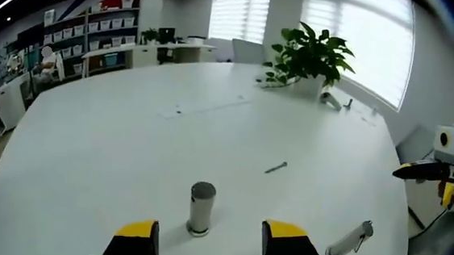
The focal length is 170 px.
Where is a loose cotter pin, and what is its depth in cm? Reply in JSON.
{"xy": [275, 168], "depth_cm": 25.9}
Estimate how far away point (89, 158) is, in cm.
22.5
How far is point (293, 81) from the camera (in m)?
0.727
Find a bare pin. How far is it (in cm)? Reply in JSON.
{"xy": [201, 206], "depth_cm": 13.4}
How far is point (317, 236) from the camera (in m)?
0.161
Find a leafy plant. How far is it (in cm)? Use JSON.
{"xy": [310, 54], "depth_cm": 58.4}
